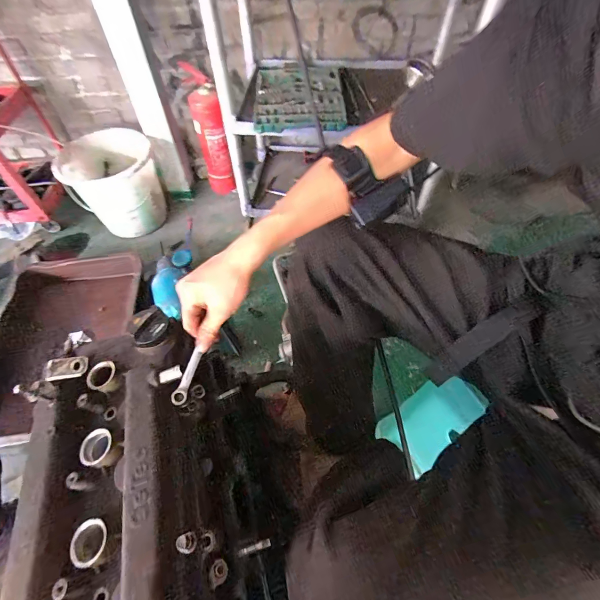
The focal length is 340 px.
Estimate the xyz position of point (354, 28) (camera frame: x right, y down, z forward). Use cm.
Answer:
(20.1, -100.4, 125.1)

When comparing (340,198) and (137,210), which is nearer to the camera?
(340,198)

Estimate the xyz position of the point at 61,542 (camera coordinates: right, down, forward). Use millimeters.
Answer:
(-223, 227, 313)

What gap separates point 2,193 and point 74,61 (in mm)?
579

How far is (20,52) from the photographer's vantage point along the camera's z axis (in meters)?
1.202

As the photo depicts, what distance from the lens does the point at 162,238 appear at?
4.594ft

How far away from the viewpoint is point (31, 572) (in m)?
0.291

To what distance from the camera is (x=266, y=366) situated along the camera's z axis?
1012mm

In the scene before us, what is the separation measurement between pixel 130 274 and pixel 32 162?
0.791m

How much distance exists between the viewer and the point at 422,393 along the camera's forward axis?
0.663 m

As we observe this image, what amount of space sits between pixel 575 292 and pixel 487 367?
0.425 feet

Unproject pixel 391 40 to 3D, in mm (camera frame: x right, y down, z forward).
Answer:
(365, -1035, 1354)

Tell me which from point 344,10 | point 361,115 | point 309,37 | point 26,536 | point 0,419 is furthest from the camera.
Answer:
point 309,37

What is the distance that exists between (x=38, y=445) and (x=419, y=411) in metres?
0.584

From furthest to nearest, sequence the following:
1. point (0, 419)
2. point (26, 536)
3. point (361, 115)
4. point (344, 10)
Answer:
point (344, 10), point (361, 115), point (0, 419), point (26, 536)

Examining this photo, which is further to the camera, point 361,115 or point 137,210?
point 137,210

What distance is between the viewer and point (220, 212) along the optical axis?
1504 mm

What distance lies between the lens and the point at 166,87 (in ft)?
4.472

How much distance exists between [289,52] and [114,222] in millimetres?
999

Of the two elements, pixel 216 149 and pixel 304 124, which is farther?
pixel 216 149

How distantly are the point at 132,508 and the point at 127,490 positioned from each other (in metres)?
0.016

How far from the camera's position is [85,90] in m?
1.385

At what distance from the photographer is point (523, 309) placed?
0.418 meters
